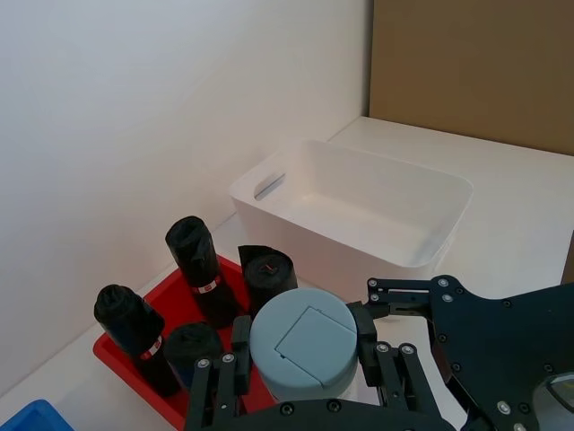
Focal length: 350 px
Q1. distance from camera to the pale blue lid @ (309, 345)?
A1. 161mm

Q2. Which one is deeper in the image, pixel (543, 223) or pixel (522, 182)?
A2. pixel (522, 182)

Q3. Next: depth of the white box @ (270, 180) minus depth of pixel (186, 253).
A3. 232mm

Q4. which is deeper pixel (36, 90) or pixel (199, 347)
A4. pixel (36, 90)

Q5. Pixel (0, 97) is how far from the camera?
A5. 336mm

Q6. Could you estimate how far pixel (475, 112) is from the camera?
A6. 769mm

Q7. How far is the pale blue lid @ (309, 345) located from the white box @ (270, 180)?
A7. 449mm

